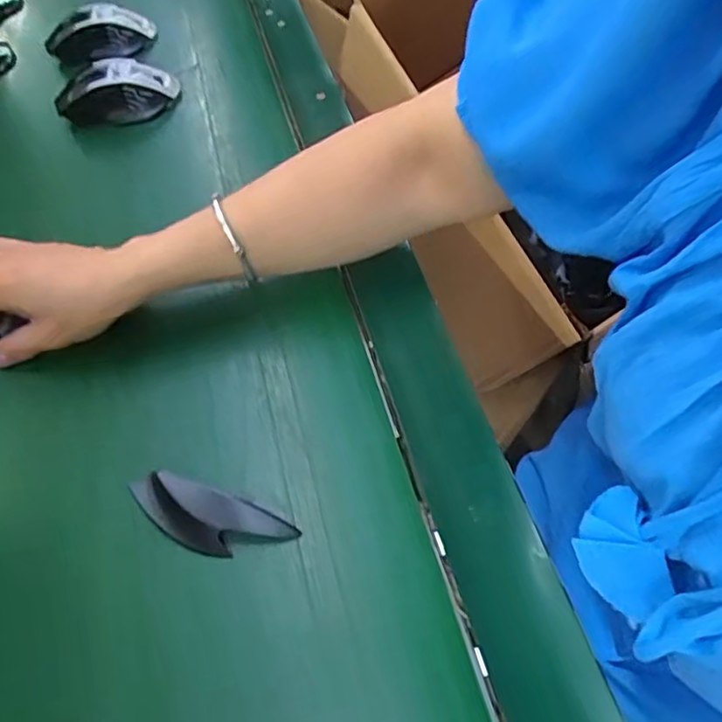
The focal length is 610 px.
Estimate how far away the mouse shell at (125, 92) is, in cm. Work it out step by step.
Opposite edges: (55, 99), (182, 92)
True size ≈ 12.4 cm
Size in pixels = √((182 − 55)² + (99 − 92)²) = 127 px
Distance from the camera = focal length × true size ÷ size in pixels = 610 × 12.4 ÷ 127 = 59.6 cm
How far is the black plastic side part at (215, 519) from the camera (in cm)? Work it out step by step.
Opposite edges: (130, 483), (288, 540)
True size ≈ 9.4 cm
Size in pixels = √((288 − 130)² + (540 − 483)²) = 168 px
Distance from the camera = focal length × true size ÷ size in pixels = 610 × 9.4 ÷ 168 = 34.1 cm
